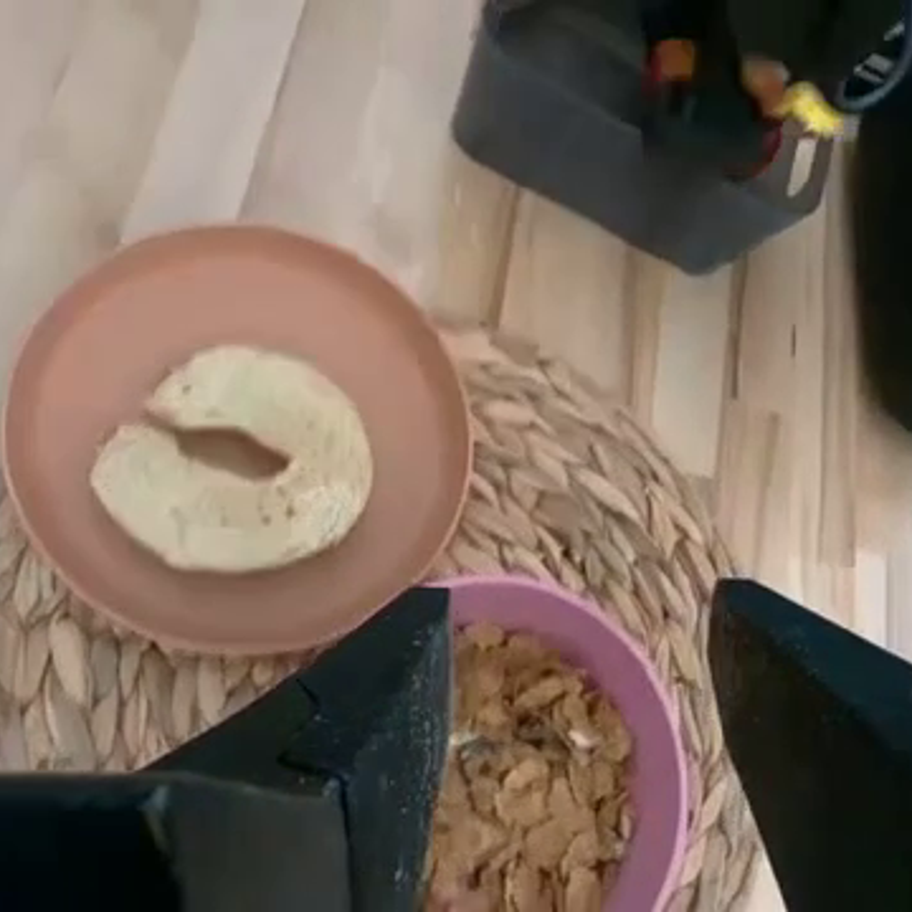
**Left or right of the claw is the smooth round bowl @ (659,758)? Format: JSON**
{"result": "right"}

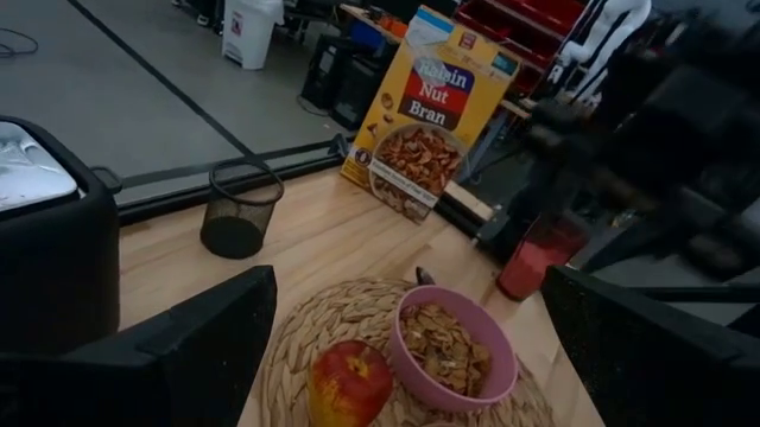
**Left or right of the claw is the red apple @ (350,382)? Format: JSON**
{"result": "left"}

